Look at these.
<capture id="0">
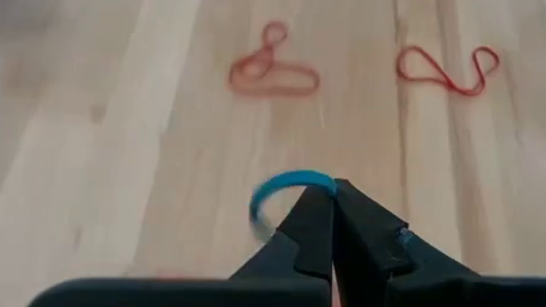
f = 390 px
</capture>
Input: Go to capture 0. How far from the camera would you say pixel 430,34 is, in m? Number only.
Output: 0.373
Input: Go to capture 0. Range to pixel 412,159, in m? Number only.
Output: 0.314
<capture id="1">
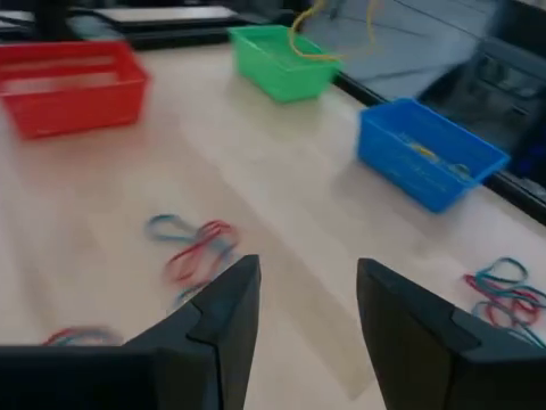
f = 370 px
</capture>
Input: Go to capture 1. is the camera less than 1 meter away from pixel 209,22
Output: Yes
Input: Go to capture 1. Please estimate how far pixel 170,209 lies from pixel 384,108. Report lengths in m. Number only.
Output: 0.294
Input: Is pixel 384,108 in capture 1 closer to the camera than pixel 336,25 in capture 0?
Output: No
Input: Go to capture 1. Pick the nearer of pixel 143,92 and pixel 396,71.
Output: pixel 143,92
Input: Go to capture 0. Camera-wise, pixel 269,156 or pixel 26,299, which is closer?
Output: pixel 26,299
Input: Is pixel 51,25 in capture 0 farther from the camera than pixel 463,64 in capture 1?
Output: No
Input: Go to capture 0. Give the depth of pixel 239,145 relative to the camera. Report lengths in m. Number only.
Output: 0.295
